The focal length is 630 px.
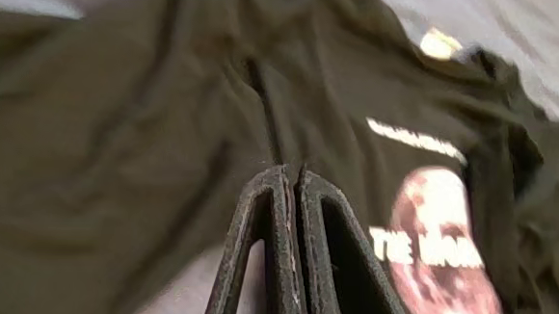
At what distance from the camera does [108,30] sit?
329 millimetres

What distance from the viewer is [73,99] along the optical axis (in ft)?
1.00

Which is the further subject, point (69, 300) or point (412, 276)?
point (412, 276)

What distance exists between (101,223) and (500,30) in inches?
20.31

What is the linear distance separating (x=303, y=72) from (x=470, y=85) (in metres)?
0.22

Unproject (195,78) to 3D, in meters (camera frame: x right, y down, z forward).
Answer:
(-0.050, -0.045, 0.366)

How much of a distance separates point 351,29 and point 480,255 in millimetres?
204

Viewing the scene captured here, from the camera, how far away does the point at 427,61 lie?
532 mm

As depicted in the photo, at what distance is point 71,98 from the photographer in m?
0.30

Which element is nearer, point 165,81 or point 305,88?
point 165,81

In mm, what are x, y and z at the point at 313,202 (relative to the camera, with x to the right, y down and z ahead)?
(6, 8, 111)

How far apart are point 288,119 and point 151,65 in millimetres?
103

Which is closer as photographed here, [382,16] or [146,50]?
[146,50]

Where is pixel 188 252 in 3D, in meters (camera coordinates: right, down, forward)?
(-0.049, 0.052, 0.330)

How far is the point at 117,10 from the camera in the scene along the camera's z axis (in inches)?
13.24

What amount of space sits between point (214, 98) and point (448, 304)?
0.24m

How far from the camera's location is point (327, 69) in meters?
0.44

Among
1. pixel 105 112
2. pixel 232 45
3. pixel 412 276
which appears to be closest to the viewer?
pixel 105 112

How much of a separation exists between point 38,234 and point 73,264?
2.2 centimetres

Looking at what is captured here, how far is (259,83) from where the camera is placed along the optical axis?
1.330 ft

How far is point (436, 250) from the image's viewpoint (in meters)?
0.48

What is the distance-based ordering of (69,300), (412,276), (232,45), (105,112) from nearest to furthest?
(69,300) → (105,112) → (232,45) → (412,276)

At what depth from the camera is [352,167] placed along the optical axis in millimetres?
435
